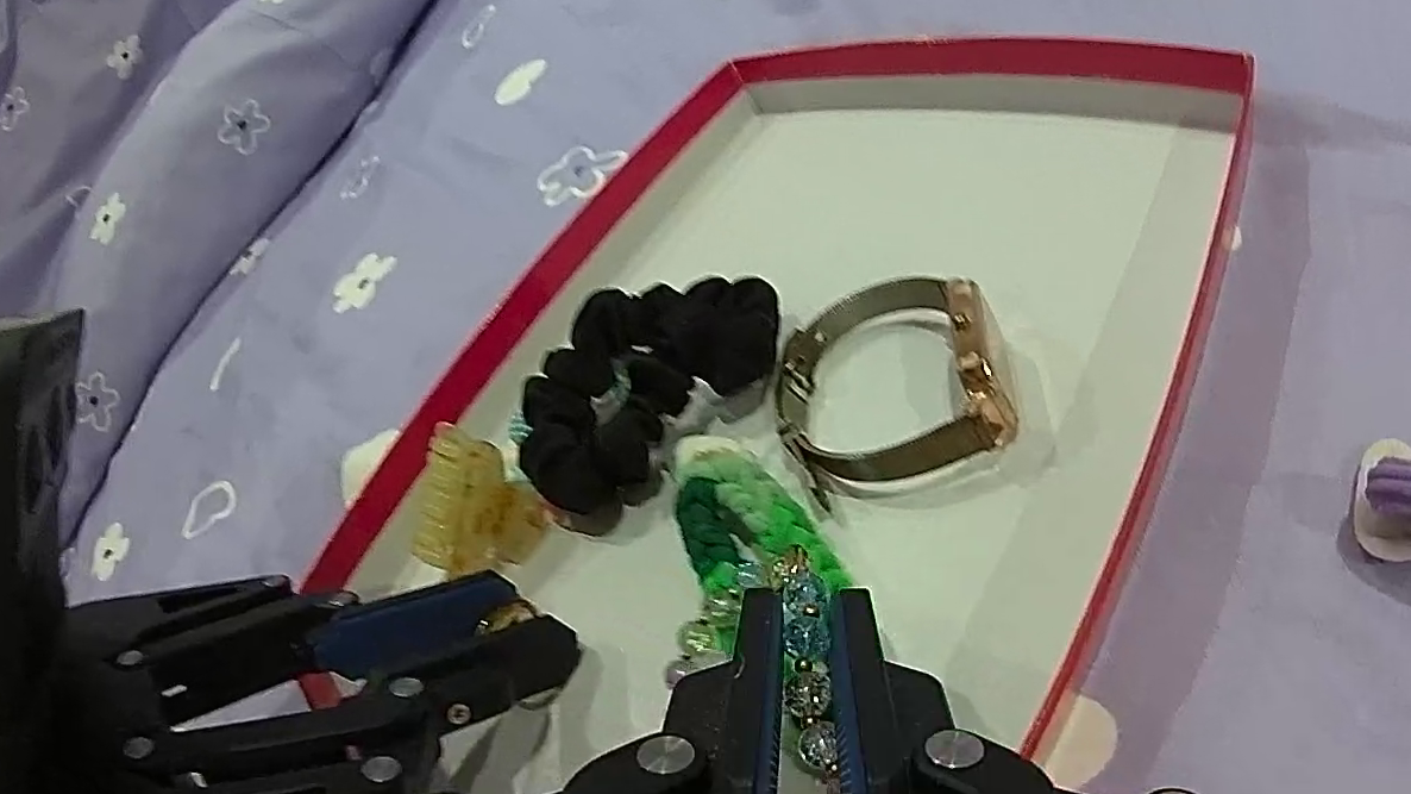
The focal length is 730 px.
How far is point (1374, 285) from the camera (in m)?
0.14
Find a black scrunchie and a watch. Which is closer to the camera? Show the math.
Black scrunchie: pixel (712, 332), depth: about 19.3 cm
Watch: pixel (990, 418), depth: about 14.9 cm
Compare the depths: 14.9 < 19.3
Answer: watch
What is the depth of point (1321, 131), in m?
0.17
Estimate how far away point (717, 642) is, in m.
0.14
